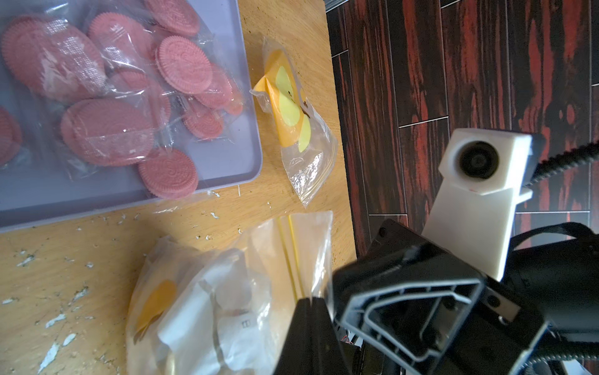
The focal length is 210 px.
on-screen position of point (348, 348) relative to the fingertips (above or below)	Below.
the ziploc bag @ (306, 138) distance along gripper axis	23.8 cm.
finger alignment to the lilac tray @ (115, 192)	14.9 cm left; 1.3 cm up.
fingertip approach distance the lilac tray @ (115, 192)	8.2 cm.
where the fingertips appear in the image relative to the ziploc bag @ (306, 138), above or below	Below.
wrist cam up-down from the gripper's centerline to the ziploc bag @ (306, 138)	1.3 cm up.
